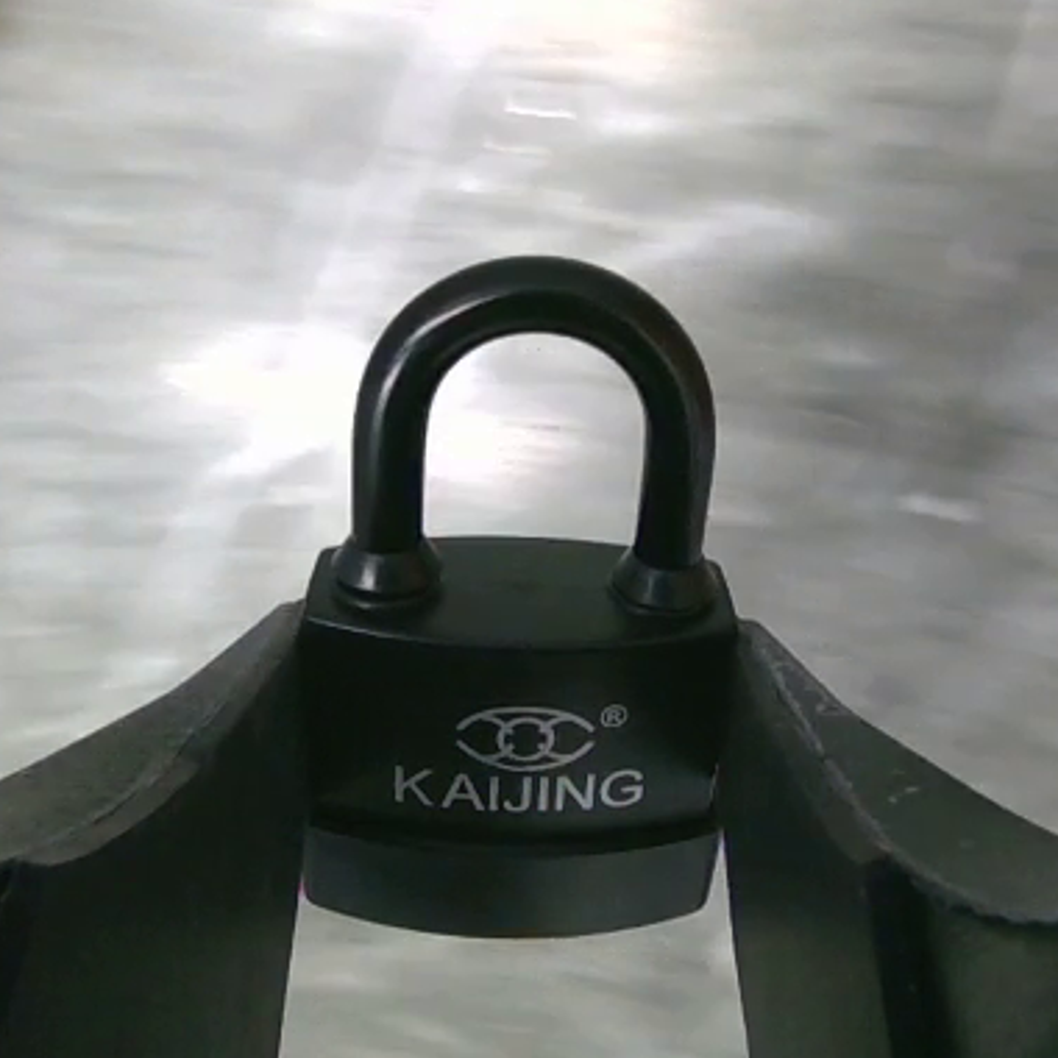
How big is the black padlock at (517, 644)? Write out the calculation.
Real size ≈ 7.9 cm
Opposite edges: (491, 935), (552, 259)
Size in pixels = √((552 − 491)² + (935 − 259)²) = 679 px
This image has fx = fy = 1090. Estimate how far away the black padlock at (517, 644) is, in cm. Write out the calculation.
Distance = focal length × real size / size in pixels = 1090 × 7.9 / 679 = 12.7 cm
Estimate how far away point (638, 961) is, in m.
0.310
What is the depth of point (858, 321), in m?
0.243
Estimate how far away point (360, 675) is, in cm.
12.3
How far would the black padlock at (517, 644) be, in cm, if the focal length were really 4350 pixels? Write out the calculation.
Distance = focal length × real size / size in pixels = 4350 × 7.9 / 679 = 50.6 cm
